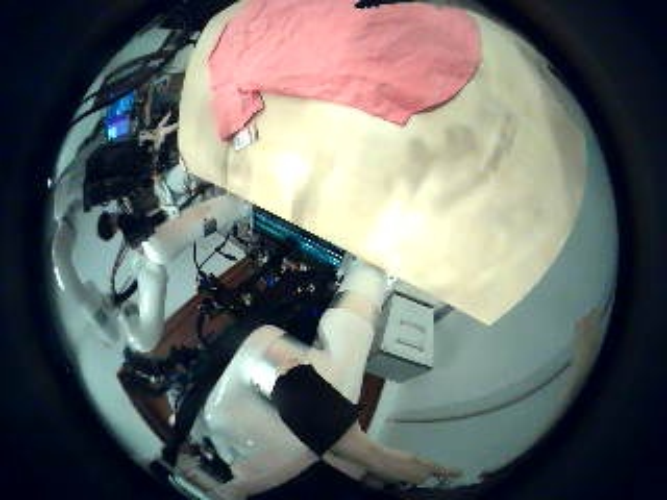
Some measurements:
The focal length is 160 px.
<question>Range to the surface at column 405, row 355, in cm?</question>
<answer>79 cm.</answer>
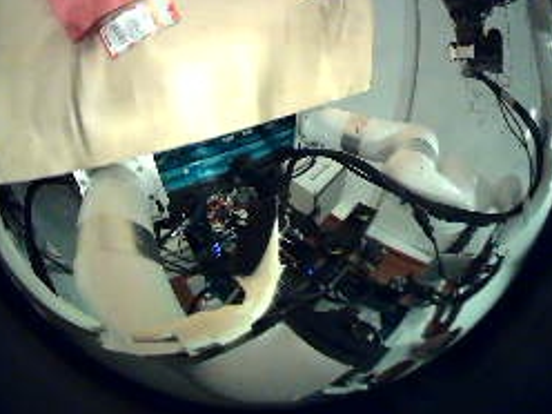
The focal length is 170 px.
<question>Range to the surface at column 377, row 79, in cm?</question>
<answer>75 cm.</answer>
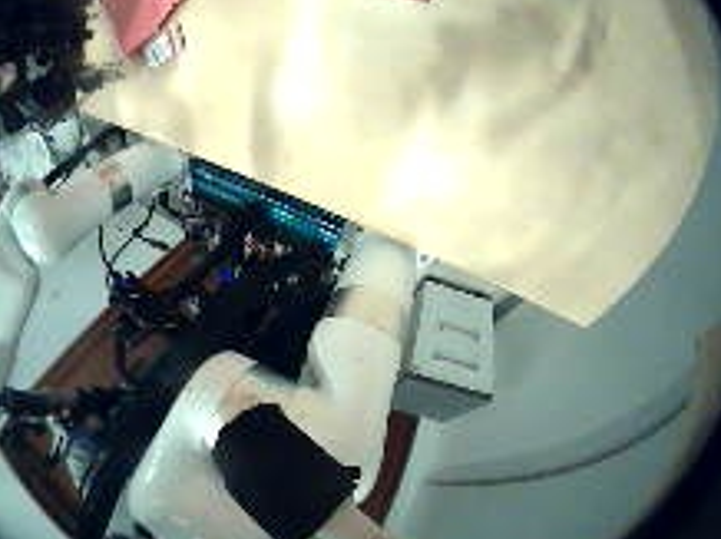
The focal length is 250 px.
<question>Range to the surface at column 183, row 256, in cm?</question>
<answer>148 cm.</answer>
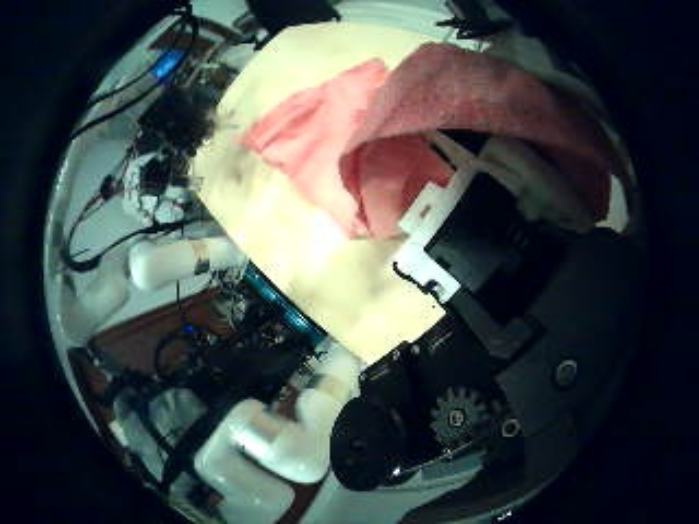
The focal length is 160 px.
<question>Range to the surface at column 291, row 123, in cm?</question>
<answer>27 cm.</answer>
